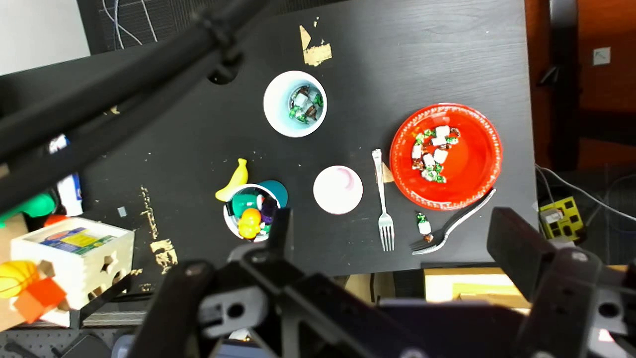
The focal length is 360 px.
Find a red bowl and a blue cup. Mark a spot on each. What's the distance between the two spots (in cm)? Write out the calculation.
Red bowl: pixel (474, 159), depth ≈ 63.0 cm
Blue cup: pixel (274, 105), depth ≈ 58.6 cm
Offset across the image ≈ 35.0 cm
Depth offset = 63.0 − 58.6 = 4.4 cm
Straight-line distance = √(offset across the image² + depth offset²) = √(35.0² + 4.4²) = 35.3 cm
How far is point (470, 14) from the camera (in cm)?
59.7
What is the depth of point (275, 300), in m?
0.099
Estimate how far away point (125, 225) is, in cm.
77.4
